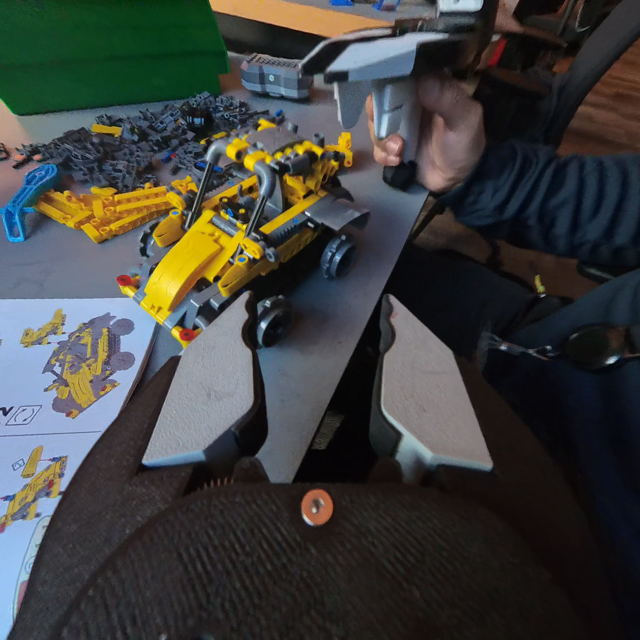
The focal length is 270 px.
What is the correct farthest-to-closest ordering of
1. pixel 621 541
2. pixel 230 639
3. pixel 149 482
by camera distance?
pixel 621 541 → pixel 149 482 → pixel 230 639

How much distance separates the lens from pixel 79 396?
15.6cm

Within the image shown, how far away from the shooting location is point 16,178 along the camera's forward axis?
0.278m

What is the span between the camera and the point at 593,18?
66.39 inches

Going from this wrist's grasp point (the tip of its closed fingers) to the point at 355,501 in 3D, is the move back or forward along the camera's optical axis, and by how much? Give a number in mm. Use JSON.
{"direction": "back", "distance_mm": 102}

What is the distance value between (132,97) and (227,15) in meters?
0.308

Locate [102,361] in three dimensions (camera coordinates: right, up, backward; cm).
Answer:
(-13.9, -2.7, -17.2)

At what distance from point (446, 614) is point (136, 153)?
15.49 inches

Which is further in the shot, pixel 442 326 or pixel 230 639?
pixel 442 326

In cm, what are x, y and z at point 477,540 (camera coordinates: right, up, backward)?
(2.7, -3.8, -4.6)

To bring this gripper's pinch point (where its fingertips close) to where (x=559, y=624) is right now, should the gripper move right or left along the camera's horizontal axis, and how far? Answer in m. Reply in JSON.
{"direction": "right", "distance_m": 0.034}

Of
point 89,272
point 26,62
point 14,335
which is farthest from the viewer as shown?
point 26,62

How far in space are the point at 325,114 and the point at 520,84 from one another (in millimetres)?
601

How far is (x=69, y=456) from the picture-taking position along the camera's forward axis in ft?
0.436

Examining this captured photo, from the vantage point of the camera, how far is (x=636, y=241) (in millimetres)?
280

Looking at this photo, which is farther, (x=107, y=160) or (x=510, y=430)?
(x=107, y=160)

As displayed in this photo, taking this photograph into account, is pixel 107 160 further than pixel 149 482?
Yes

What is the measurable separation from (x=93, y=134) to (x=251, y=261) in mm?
332

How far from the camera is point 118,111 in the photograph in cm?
37.0

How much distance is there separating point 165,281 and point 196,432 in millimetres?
121

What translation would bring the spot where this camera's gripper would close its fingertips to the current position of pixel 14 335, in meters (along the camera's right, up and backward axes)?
(-0.205, -0.025, -0.028)

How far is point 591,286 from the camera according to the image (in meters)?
1.190

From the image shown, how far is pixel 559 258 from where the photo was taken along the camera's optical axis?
1.267 m

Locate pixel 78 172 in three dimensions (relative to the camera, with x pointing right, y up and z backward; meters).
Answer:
(-0.244, 0.149, -0.272)

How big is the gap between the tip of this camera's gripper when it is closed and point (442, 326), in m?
0.220

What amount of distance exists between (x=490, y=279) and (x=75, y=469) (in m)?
0.436

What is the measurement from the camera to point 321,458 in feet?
0.538
